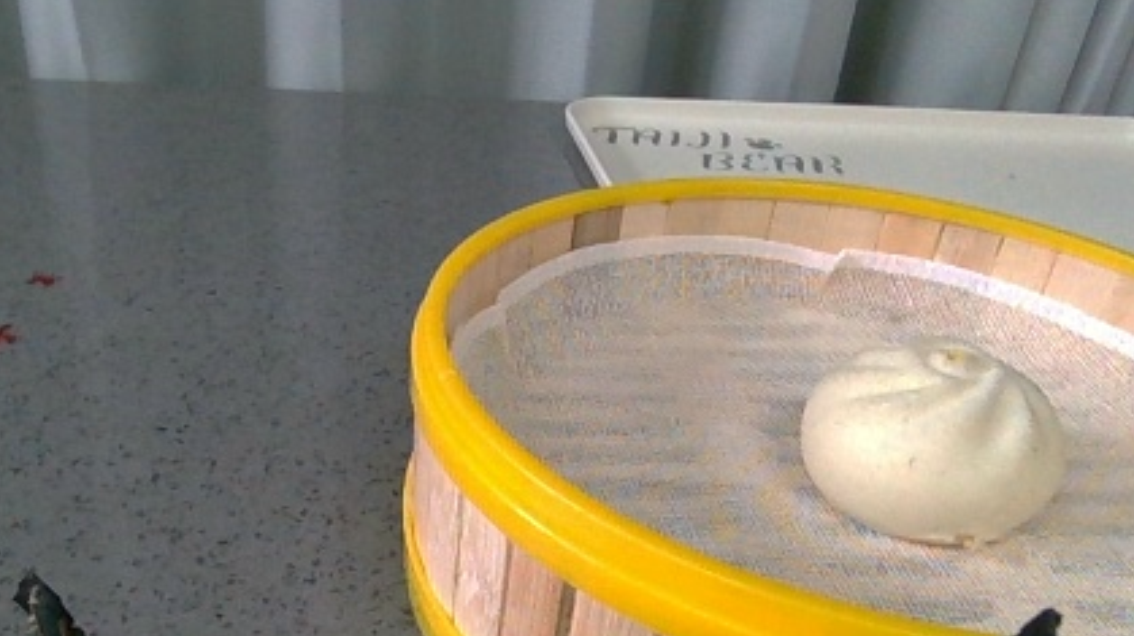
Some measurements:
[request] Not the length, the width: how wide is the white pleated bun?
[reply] about 5.8 centimeters
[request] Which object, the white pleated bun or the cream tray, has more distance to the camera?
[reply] the cream tray
